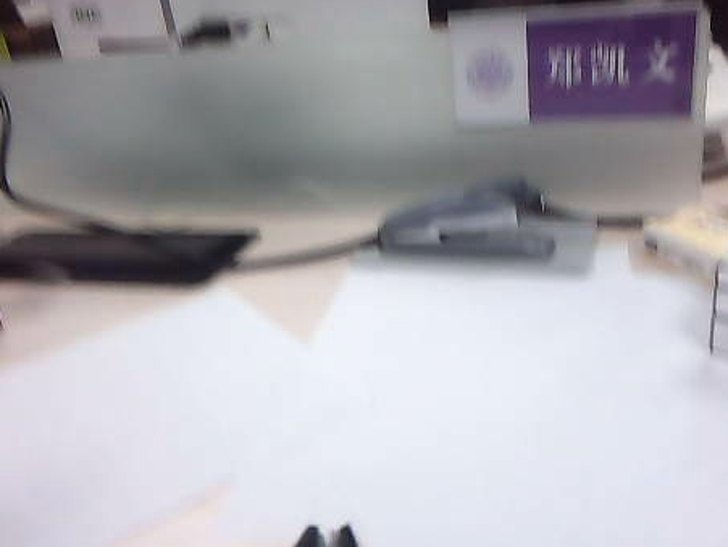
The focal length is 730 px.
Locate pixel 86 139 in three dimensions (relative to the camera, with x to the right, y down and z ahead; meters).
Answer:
(-0.271, -0.131, 0.728)

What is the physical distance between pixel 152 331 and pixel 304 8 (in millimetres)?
386

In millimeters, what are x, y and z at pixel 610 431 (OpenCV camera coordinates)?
(123, 78, 363)

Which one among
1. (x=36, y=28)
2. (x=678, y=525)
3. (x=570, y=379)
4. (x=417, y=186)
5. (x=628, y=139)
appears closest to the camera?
(x=678, y=525)

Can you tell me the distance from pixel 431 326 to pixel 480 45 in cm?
23.0

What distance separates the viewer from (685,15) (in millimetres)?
504

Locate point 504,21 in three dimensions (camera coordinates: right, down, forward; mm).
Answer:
(106, -190, 544)

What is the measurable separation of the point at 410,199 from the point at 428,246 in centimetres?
9.6

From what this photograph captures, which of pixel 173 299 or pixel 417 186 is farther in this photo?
pixel 417 186

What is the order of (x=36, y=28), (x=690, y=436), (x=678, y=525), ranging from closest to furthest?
(x=678, y=525)
(x=690, y=436)
(x=36, y=28)

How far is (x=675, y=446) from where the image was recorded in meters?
0.348

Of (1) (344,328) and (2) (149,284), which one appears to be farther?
(2) (149,284)

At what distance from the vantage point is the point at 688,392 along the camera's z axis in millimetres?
382

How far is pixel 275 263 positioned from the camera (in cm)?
59.8

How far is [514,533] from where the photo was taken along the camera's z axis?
12.39 inches

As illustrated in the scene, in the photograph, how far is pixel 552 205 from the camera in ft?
1.987

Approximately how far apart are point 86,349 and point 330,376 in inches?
7.21

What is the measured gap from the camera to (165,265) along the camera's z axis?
1.974 ft

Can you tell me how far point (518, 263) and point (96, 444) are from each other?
30.7 centimetres

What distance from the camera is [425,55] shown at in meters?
0.579

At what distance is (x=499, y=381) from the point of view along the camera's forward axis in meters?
0.414

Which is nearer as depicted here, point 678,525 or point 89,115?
point 678,525

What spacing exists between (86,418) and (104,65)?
14.82 inches
